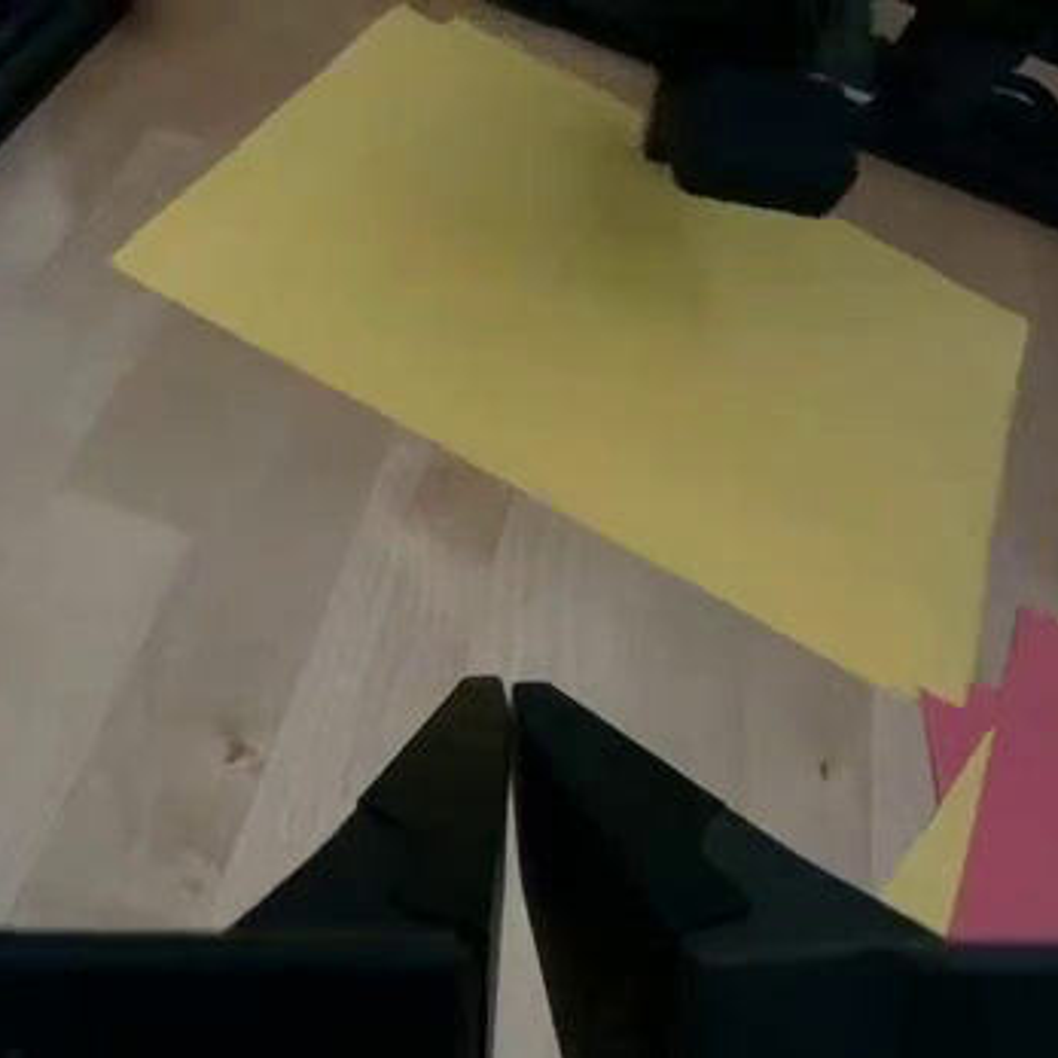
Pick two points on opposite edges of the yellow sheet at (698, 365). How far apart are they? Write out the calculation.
Actual span ≈ 32.2 cm
Opposite edges: (264, 128), (989, 524)
Apparent span = sqrt((989 - 264)^2 + (524 - 128)^2) = 826 px
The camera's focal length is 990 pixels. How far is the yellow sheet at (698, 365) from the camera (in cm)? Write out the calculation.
Distance from the camera = focal length * actual span / apparent span = 990 * 32.2 / 826 = 38.6 cm
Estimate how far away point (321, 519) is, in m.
0.302
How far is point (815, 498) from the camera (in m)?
0.356
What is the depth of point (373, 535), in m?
0.304
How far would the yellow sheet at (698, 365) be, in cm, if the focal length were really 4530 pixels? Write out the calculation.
Distance from the camera = focal length * actual span / apparent span = 4530 * 32.2 / 826 = 176.6 cm
